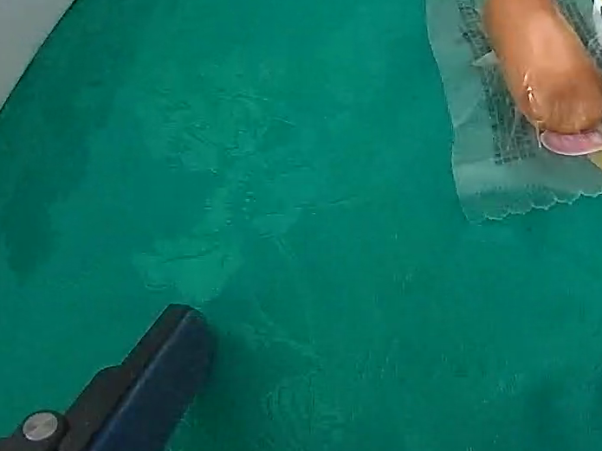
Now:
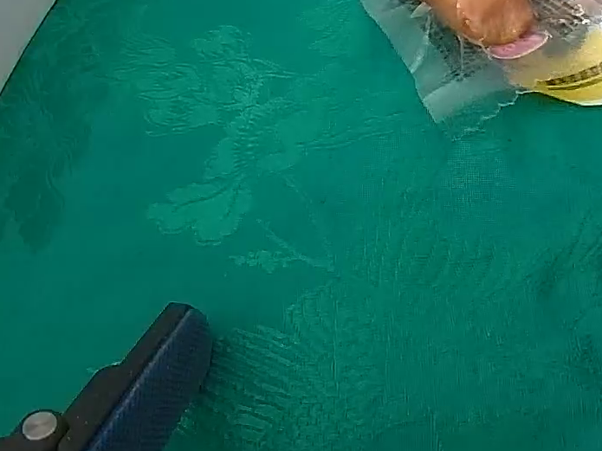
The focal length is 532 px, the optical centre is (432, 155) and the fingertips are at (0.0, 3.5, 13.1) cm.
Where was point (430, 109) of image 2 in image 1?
[457, 182]
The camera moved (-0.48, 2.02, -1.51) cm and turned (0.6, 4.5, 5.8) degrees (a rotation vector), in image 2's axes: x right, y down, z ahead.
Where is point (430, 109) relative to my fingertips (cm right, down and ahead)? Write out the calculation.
Match in image 1: (457, 182)
Lens distortion: small
Corrected for the turn = (457, 182) rotated by (-0.6, -4.5, -5.8) degrees = (418, 187)
Disparity in y = 187 - 109 = 78 px
Pixels from centre = 187 - 155 = 32 px
Depth = (focal length · move down - pixels from centre · move ahead) / disparity = (532 · 2.02 - 32 · (-1.51)) / 78 = (1074.64 - (-48.32)) / 78 = 1122.96 / 78 = 14.4 cm
Right of the camera = (x - centre x) · depth / focal length = (430 - 432) · 14.4 / 532 = -0.1 cm
Down from the camera = (y - centre y) · depth / focal length = (109 - 155) · 14.4 / 532 = -1.2 cm
From the fingertips = (right, down, depth) - fingertips = (-0.1, -1.2, 14.4) - (0.0, 3.5, 13.1) = (-0.1, -4.7, 1.3) cm
Between the fingers? no
